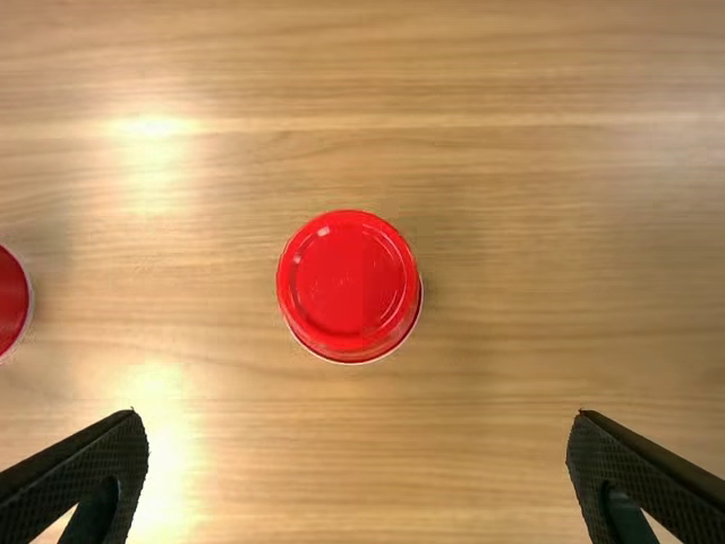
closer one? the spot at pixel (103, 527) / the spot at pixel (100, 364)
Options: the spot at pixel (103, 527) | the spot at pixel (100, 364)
the spot at pixel (103, 527)
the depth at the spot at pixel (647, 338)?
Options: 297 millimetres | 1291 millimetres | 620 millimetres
297 millimetres
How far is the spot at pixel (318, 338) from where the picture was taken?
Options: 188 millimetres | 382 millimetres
188 millimetres
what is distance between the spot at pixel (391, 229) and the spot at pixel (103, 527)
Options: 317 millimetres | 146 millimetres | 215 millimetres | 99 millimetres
146 millimetres
